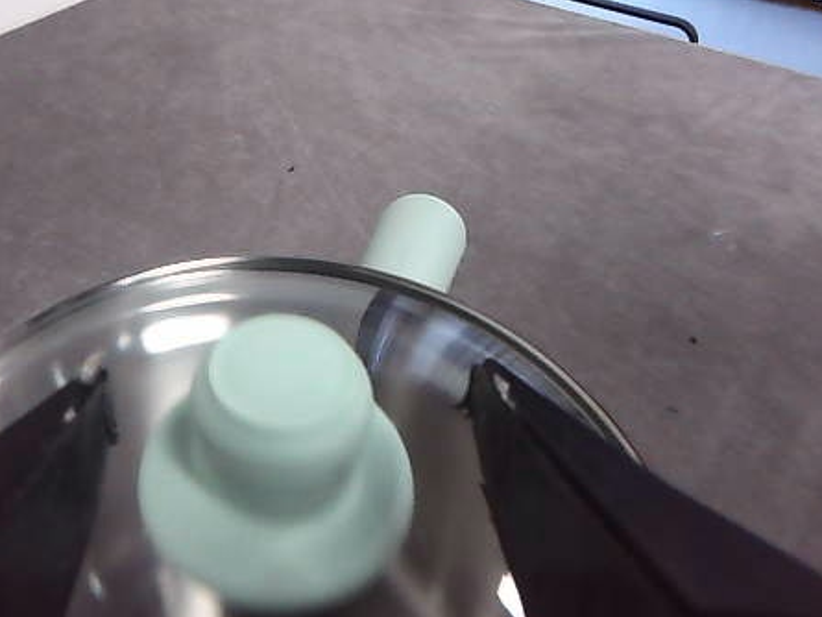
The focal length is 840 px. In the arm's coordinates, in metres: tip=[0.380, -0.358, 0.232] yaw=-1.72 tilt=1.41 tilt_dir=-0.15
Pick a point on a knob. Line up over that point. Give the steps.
Knob: pixel (279, 455)
Spot straight below the gripper: (302, 570)
Gap right in the picture: about -0.004 m
Gap up in the picture: about 0.007 m
Picture right, in the arm's axes = (cos(yaw), sin(yaw)) = (cos(-1.72), sin(-1.72)) = (-0.149, -0.989)
Picture up, in the arm's axes = (-sin(yaw), cos(yaw)) = (0.989, -0.149)
Move = gap right * picture right + gap up * picture up = -0.004 * (-0.149, -0.989) + 0.007 * (0.989, -0.149) = (0.008, 0.003) m
New position = tip + move = (0.380, -0.358) + (0.008, 0.003) = (0.388, -0.355) m
Distance to move = sqrt(0.008^2 + 0.003^2) = 0.009 m
Lined up to begin with (within 0.02 m)? 0.009 < 0.02, so yes
